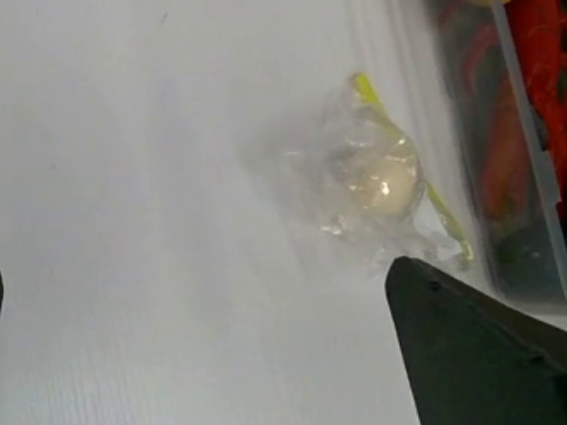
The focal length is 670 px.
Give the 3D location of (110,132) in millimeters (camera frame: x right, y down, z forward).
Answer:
(-106, -49, 398)

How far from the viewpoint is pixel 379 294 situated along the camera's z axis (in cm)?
46.8

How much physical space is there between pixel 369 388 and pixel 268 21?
262 millimetres

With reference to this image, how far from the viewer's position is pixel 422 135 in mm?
522

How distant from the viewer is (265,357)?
41.5 cm

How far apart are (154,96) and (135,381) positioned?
176 mm

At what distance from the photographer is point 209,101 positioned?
0.436 m

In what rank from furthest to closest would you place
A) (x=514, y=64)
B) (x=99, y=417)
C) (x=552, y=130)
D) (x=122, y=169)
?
1. (x=552, y=130)
2. (x=514, y=64)
3. (x=122, y=169)
4. (x=99, y=417)

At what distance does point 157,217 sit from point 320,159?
0.129 meters

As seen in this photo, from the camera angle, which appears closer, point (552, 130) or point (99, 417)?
point (99, 417)

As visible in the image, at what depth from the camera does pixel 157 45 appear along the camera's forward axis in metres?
0.428

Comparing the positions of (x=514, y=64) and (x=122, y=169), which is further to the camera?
(x=514, y=64)

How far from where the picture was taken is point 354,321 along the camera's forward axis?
45.3 cm

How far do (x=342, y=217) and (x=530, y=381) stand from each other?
1.233 ft

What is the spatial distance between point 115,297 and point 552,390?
31.7 centimetres

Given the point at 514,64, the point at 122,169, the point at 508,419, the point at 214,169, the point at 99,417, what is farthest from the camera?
the point at 514,64

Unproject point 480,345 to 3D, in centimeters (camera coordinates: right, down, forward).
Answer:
(3.0, 2.1, 10.8)

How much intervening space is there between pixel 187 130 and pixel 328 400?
0.193 m

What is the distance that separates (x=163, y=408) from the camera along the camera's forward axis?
376 millimetres

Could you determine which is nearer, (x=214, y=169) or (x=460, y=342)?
(x=460, y=342)

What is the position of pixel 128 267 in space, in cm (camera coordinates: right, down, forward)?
(-9.1, 3.2, 38.4)

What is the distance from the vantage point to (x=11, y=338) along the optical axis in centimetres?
34.3

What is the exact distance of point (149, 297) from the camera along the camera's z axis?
0.386m
